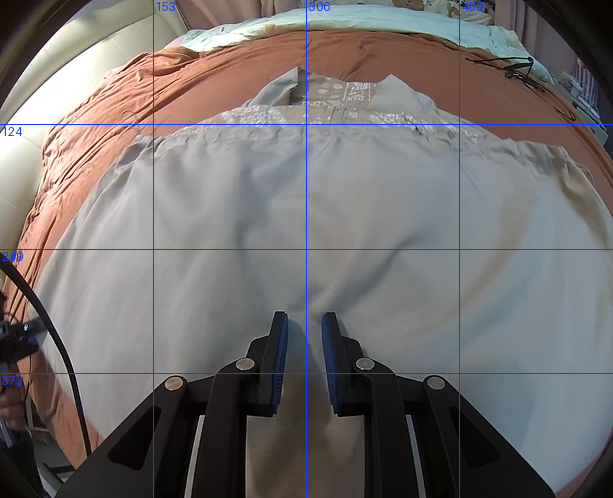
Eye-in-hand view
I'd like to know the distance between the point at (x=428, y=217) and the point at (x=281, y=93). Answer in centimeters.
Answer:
approx 19.4 cm
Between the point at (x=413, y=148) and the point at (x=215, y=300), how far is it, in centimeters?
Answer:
About 17.4 cm, straight-line.
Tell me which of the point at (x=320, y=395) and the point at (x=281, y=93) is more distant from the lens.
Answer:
The more distant is the point at (x=281, y=93).
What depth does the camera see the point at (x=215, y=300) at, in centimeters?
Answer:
Roughly 12.5 cm.
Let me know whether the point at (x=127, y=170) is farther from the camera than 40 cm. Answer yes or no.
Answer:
no
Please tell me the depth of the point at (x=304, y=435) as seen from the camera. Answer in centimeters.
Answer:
The camera is 9.3 cm from the point at (x=304, y=435).
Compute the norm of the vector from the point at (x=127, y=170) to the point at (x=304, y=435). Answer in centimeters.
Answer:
Looks like 30.2 cm.
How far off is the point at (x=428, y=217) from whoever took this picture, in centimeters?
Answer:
Roughly 13.0 cm.
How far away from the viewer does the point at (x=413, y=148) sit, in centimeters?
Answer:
Close to 15.8 cm.
